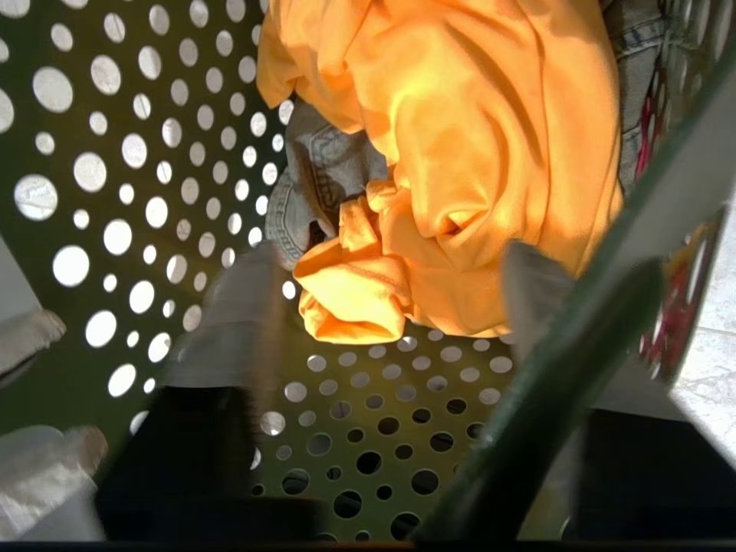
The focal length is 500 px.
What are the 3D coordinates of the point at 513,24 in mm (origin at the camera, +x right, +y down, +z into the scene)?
(70, -121, 239)

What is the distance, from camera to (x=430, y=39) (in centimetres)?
25.0

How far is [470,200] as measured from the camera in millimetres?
276

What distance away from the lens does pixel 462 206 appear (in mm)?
280

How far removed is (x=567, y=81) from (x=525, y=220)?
7.2 centimetres

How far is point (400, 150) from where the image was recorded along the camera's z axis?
0.976ft

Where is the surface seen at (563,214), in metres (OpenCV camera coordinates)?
(0.105, -0.034, 0.270)

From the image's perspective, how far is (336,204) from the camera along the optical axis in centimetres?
36.9

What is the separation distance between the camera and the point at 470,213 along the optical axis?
0.282 metres

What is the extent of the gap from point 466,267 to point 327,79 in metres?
0.139

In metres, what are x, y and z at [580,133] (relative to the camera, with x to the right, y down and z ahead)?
(0.107, -0.072, 0.253)

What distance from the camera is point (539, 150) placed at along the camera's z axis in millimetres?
260

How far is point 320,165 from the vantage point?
0.362 m

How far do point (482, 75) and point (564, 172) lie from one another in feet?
0.217

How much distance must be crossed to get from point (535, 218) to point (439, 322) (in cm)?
10.3

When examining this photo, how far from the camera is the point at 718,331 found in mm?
412

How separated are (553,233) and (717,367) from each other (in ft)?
0.873
